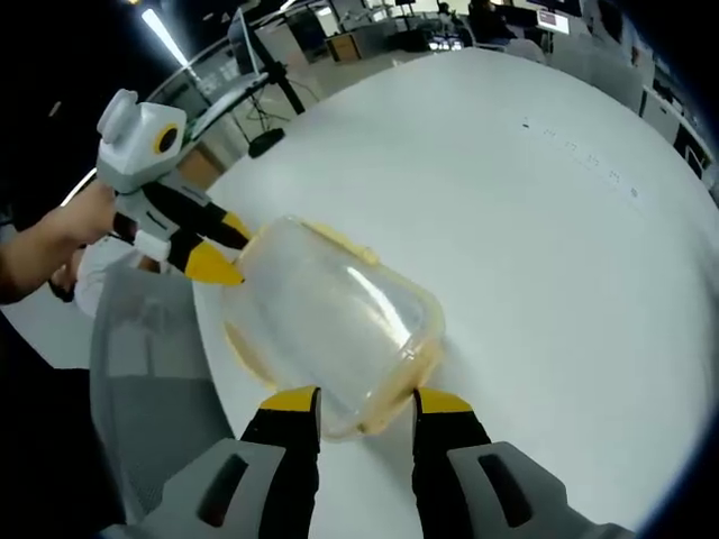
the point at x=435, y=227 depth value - 23.4 cm.
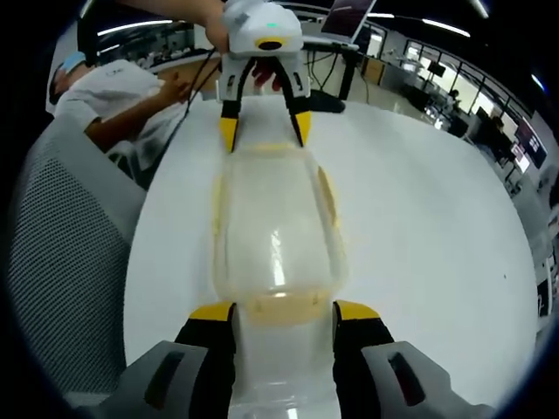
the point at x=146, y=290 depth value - 12.8 cm.
